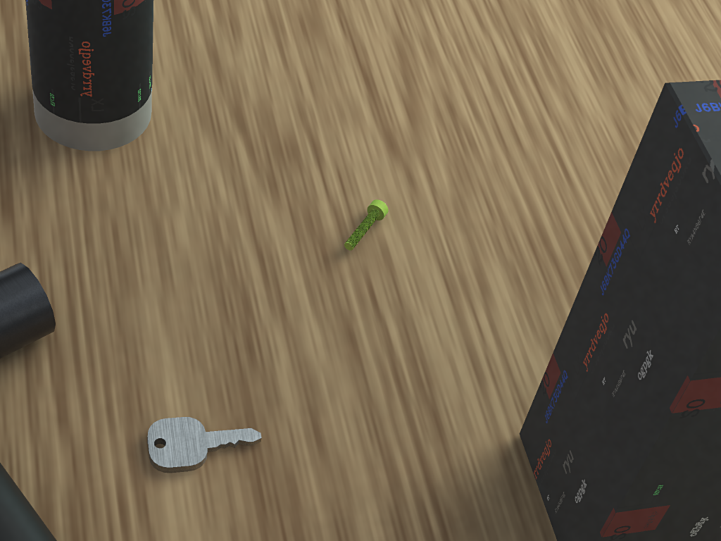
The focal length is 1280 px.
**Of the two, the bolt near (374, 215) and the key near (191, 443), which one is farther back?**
bolt

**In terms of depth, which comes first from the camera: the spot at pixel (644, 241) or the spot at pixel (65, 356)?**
spot at pixel (644, 241)

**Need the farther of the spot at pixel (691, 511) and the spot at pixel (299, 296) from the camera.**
spot at pixel (299, 296)

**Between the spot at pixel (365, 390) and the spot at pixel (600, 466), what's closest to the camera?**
spot at pixel (600, 466)

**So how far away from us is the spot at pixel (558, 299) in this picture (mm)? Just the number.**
493

